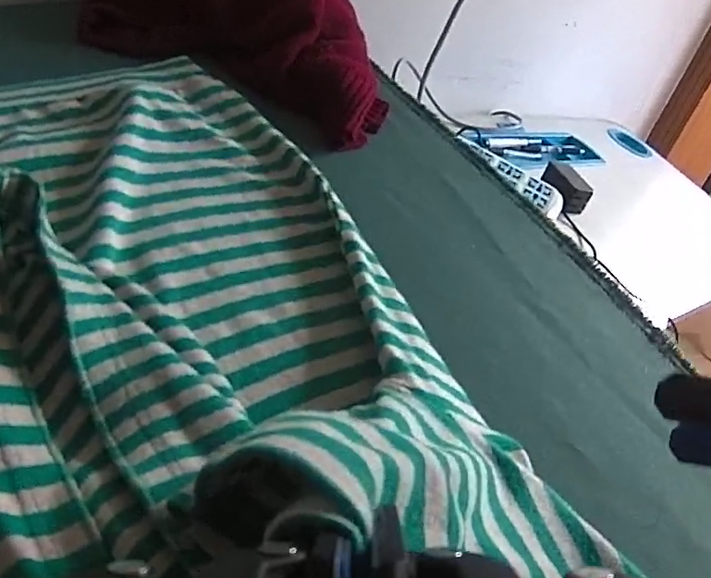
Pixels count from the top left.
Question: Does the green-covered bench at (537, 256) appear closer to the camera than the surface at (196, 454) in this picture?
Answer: no

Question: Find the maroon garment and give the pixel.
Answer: (251, 16)

